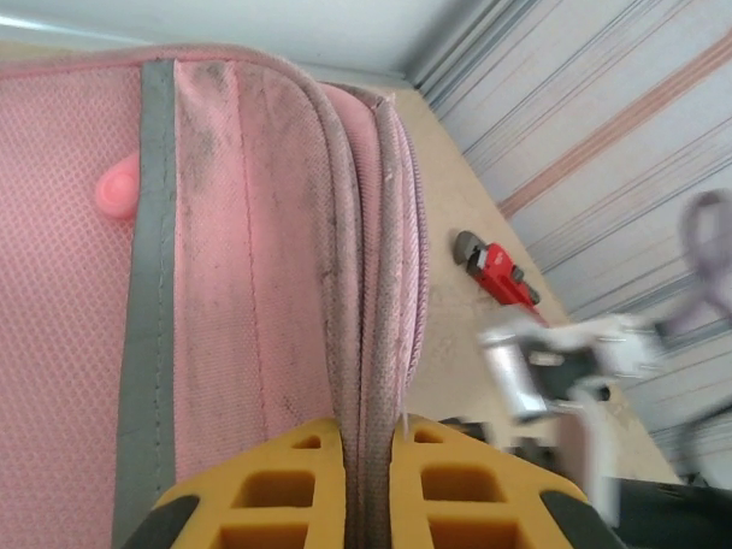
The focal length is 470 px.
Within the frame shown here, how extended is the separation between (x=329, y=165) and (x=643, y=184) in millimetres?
672

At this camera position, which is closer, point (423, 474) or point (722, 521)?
point (423, 474)

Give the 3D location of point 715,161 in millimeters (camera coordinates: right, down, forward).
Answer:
(440, -142, 587)

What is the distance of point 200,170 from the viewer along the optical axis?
14.1 cm

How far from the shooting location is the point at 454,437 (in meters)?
0.081

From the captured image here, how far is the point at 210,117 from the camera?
5.62 inches

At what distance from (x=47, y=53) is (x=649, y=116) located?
2.227 ft

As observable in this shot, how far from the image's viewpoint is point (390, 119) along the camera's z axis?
0.335 ft

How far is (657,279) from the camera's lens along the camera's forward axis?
657mm

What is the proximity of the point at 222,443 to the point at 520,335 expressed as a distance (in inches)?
4.51

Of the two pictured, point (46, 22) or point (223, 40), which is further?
point (223, 40)

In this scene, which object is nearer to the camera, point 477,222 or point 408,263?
point 408,263

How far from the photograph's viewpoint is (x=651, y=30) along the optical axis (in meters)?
0.594

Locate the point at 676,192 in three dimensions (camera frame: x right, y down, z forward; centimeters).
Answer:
(41.2, -10.9, 61.9)

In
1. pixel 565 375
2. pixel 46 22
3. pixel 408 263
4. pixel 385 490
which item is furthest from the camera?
pixel 46 22

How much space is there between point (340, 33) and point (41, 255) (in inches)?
24.43

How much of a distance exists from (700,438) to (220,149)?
0.793 meters

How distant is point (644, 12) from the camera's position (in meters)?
0.594

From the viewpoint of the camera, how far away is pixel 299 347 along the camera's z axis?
0.117m

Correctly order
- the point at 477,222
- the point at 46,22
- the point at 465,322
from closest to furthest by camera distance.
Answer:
1. the point at 46,22
2. the point at 465,322
3. the point at 477,222

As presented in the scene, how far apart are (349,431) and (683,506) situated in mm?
180

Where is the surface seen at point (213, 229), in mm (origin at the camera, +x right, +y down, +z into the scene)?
(-45, -13, 137)

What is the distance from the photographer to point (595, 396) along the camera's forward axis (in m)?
0.176
